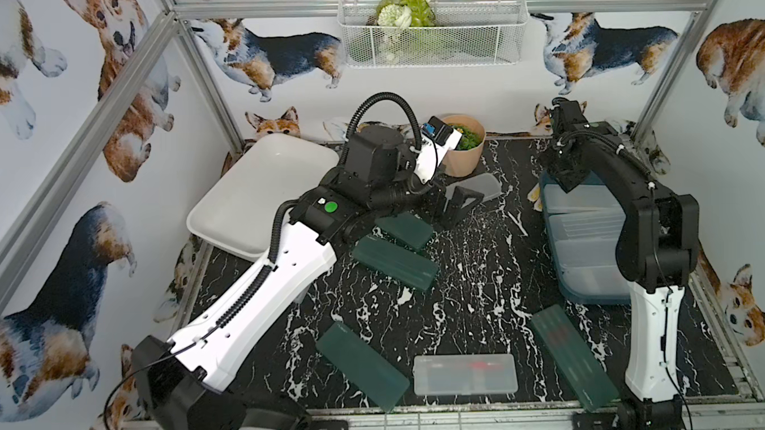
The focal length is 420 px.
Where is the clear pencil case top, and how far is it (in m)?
(487, 185), 1.136 m
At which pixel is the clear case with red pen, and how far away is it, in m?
(484, 374), 0.824 m
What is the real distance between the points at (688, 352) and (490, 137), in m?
0.722
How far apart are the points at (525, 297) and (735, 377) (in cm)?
42.8
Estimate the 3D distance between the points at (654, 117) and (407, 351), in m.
0.921
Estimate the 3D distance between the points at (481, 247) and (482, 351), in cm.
24.3
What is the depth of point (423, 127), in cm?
58.1
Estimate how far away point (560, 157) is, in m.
0.853
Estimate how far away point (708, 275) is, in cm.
100.8
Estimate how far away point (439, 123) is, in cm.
59.0
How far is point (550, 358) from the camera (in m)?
0.848
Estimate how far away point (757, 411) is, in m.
0.799
